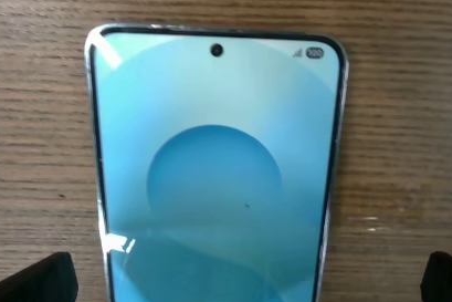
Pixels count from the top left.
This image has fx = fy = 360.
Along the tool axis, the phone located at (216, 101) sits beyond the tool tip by 2.4 centimeters.
